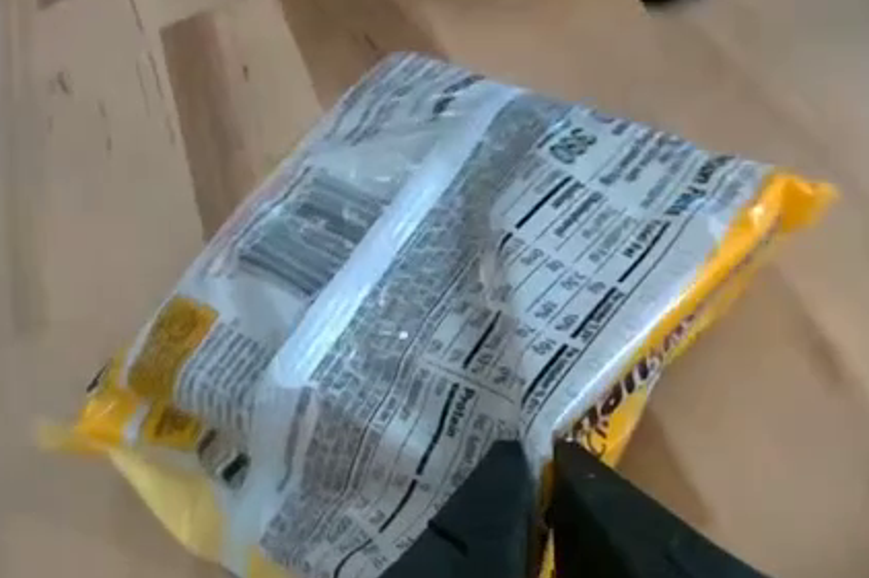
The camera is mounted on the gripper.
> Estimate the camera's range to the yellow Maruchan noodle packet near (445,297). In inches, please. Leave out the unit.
5.0
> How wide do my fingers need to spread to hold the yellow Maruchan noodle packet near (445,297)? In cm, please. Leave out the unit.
12.0
